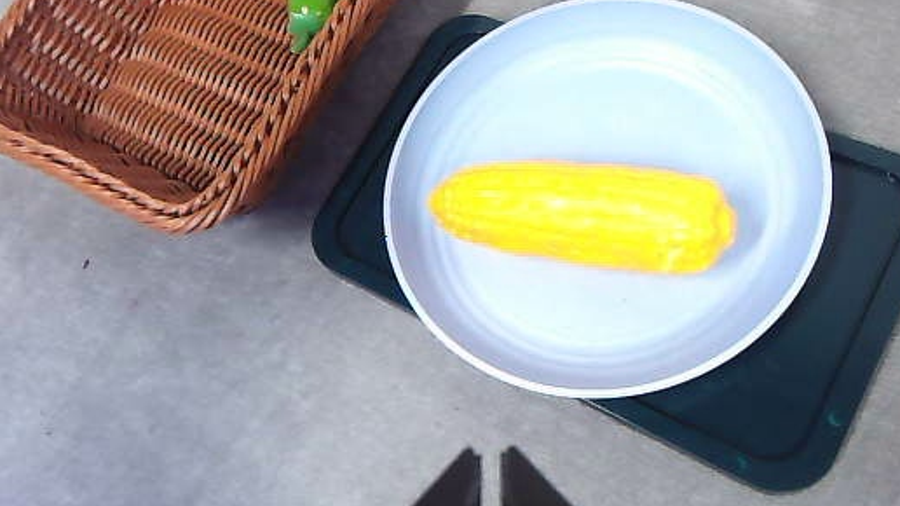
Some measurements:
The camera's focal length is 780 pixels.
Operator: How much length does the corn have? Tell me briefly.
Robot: Measured end to end, the corn is approximately 13.5 centimeters.
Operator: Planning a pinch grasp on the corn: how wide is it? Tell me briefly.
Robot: For the corn, the width is 4.2 centimeters.
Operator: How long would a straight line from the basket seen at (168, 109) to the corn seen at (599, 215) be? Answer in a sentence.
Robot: The basket seen at (168, 109) and the corn seen at (599, 215) sit about 26.7 centimeters from each other.
